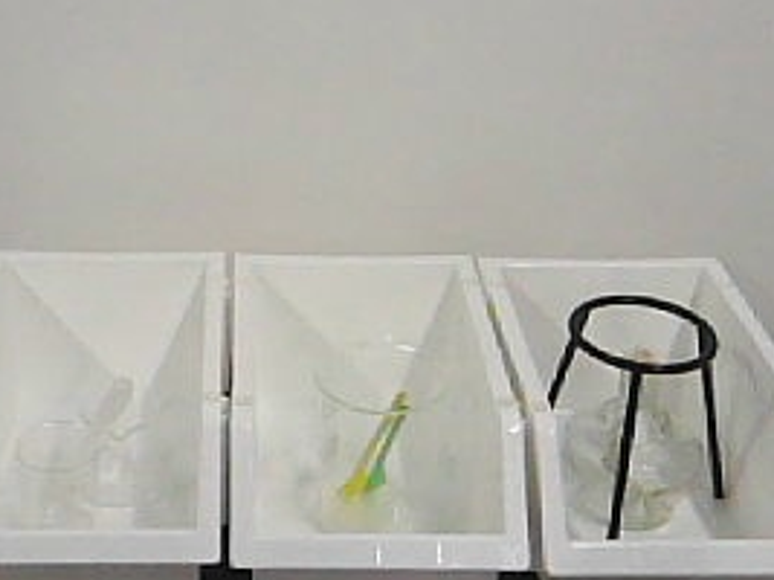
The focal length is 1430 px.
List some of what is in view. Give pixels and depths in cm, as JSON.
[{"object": "black metal tripod stand", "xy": [578, 314], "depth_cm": 90.9}, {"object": "glassware in left bin", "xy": [105, 477], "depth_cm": 87.6}, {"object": "glass beaker in middle bin", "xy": [372, 465], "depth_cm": 83.7}, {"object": "green plastic spatula", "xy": [378, 479], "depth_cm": 84.3}, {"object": "glass alcohol burner", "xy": [595, 390], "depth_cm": 93.9}]
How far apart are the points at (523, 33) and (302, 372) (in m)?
0.262
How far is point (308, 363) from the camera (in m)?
0.936
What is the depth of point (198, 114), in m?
0.942
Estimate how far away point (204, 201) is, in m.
0.969
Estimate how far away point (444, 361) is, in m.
0.924
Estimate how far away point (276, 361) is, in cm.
93.5
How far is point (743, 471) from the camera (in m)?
0.840
